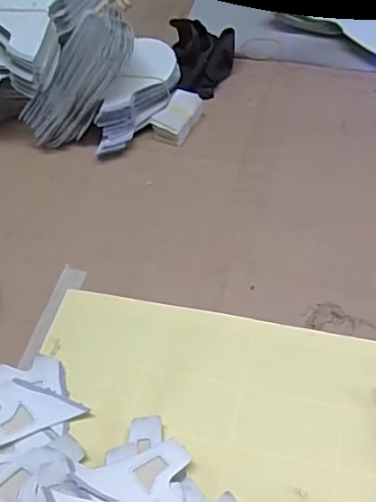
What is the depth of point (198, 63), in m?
0.597
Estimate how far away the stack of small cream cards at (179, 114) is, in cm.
59.5
